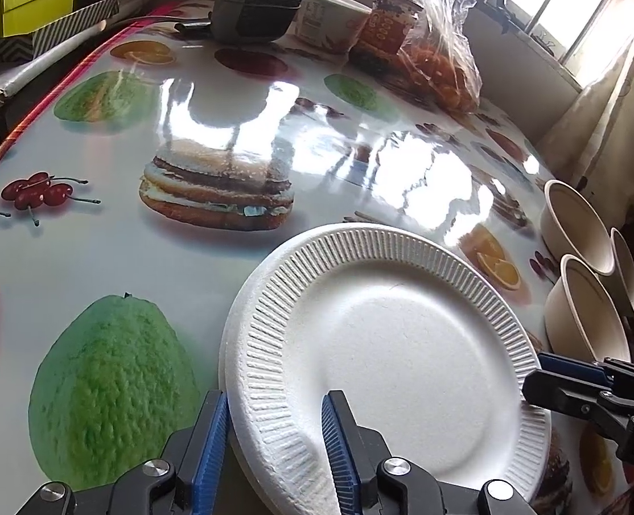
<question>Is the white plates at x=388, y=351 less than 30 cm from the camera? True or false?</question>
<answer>True</answer>
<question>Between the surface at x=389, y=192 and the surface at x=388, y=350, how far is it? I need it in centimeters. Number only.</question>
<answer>14.3</answer>
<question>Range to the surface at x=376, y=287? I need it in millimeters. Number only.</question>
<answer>180</answer>
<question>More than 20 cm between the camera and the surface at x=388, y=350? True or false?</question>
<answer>False</answer>
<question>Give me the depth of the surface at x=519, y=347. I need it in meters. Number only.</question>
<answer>0.177</answer>
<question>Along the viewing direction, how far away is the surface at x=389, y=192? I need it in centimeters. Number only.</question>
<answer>26.5</answer>
